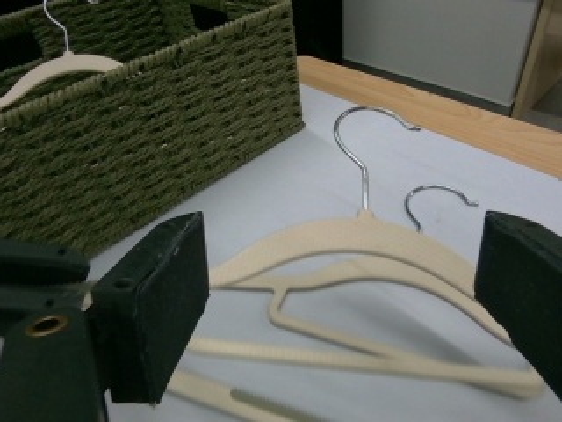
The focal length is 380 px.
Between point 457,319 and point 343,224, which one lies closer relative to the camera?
point 343,224

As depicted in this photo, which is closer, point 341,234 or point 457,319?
point 341,234

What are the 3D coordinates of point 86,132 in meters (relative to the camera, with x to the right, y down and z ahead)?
(-0.127, -0.051, 0.260)

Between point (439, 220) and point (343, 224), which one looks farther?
point (439, 220)

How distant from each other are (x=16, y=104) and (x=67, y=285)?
0.338 meters

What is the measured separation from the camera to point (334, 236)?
178 millimetres

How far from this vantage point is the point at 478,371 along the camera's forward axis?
7.59 inches

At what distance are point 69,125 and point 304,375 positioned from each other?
21.0cm

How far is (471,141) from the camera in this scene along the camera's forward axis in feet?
1.188

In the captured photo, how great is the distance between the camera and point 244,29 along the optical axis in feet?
0.970

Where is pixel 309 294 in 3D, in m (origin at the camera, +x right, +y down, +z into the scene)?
(0.019, 0.054, 0.246)

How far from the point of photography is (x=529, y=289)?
3.15 inches

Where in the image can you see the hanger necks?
[350, 234]

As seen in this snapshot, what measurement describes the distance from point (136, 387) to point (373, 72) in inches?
65.02

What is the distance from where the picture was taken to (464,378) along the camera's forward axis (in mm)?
192

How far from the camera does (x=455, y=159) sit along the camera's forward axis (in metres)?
0.317

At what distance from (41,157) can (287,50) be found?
0.205 meters

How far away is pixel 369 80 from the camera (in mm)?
483
